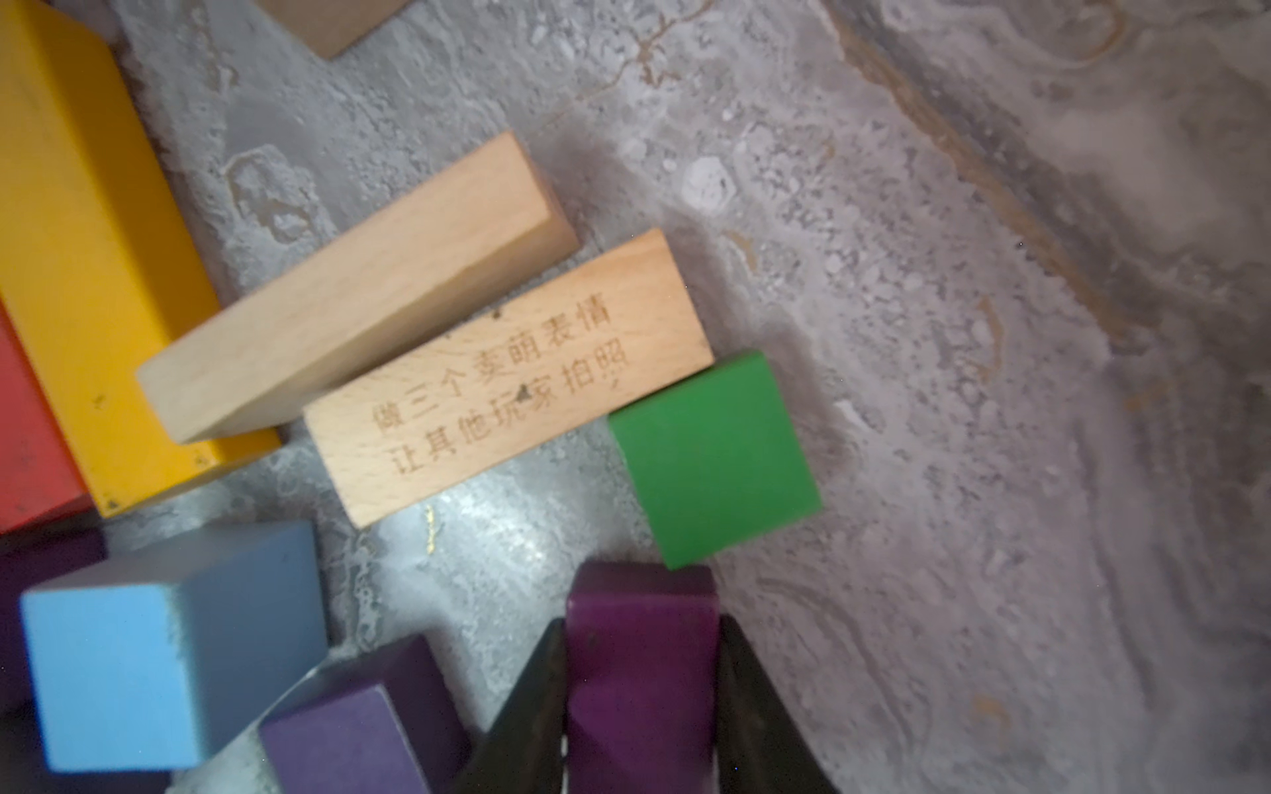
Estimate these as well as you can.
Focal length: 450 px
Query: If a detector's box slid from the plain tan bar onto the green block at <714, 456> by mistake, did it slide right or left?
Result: right
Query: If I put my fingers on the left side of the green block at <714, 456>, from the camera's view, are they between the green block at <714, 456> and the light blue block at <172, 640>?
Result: yes
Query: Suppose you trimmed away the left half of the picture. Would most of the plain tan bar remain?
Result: no
